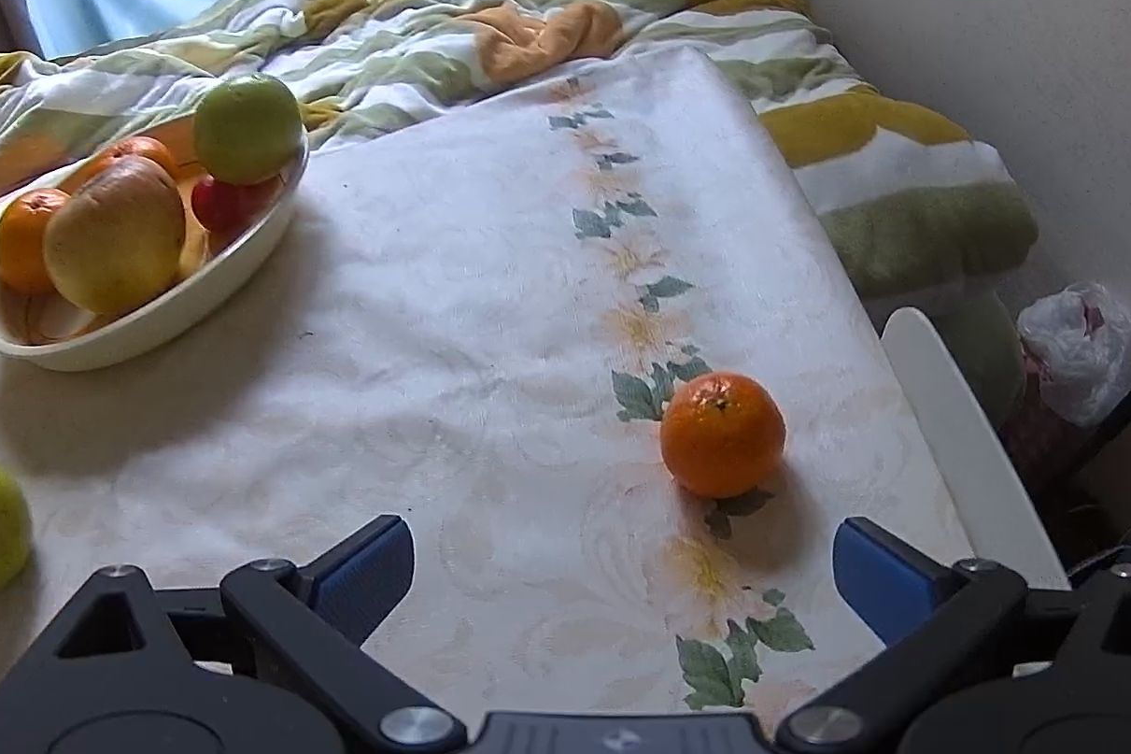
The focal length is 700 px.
width (the orange)	36 millimetres.
front-most of the plastic bag, the bowl	The bowl.
